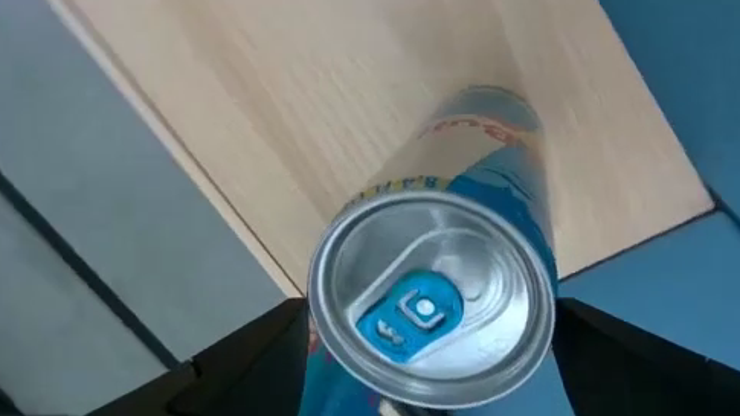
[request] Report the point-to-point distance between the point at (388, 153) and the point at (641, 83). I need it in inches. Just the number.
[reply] 4
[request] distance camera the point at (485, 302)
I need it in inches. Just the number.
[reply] 4
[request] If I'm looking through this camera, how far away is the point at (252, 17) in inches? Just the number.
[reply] 9
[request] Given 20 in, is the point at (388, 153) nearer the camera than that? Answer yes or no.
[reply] yes
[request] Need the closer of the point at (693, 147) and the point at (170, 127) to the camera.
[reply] point at (693, 147)
